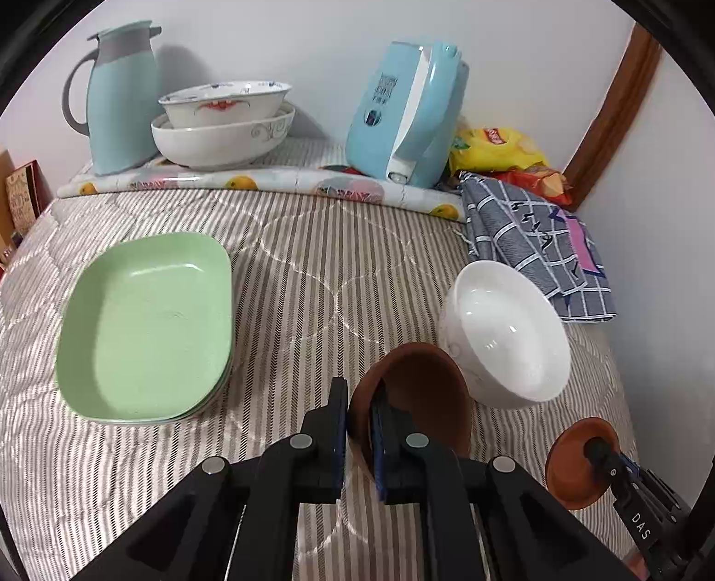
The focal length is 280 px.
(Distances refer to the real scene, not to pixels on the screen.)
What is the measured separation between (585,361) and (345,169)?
0.41m

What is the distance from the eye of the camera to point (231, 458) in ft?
0.45

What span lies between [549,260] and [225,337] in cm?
36.6

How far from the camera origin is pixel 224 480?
0.06 metres

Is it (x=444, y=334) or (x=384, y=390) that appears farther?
(x=444, y=334)

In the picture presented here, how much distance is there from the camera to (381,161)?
0.33m

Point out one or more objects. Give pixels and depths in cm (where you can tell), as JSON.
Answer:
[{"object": "white bowl", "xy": [513, 335], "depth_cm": 22.1}, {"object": "brown bowl", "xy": [421, 399], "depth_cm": 13.5}, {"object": "pale blue jug", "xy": [117, 96]}, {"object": "blue kettle", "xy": [407, 114]}]

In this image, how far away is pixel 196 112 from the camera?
0.23 m

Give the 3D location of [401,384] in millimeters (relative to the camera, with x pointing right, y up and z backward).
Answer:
(22, -46, -134)

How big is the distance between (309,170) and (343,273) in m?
0.14

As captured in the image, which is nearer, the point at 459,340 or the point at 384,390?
the point at 384,390

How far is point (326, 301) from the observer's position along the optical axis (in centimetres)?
22.9

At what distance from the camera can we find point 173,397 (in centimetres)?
14.2

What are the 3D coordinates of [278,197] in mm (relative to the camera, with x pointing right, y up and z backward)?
(-88, 106, -300)

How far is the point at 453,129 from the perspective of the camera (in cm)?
32.2

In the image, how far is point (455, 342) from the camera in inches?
6.71

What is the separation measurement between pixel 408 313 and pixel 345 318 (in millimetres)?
56

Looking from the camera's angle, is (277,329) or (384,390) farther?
(277,329)
